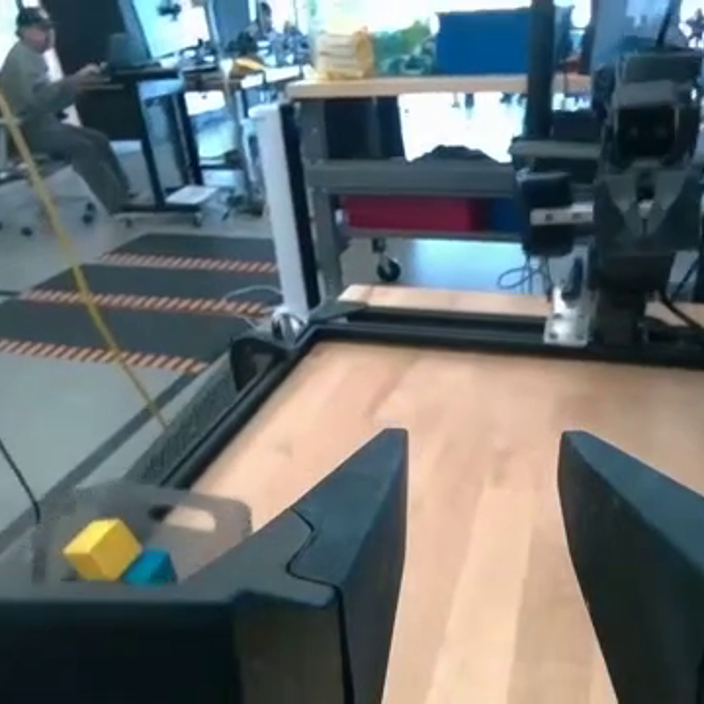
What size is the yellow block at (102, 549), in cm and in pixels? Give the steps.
Actual size: about 4.2 cm
Endpoints: (82, 529), (124, 572)
Size in the image = sqrt((124 - 82)^2 + (572 - 529)^2) = 60 px
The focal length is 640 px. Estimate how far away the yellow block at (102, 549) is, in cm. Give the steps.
Depth = focal length * actual size / size in the image = 640 * 4.2 / 60 = 44.8 cm
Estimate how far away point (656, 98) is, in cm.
45.6
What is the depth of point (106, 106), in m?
4.073
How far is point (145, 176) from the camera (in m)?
4.316
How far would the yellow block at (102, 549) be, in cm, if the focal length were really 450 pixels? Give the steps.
Depth = focal length * actual size / size in the image = 450 * 4.2 / 60 = 31.5 cm
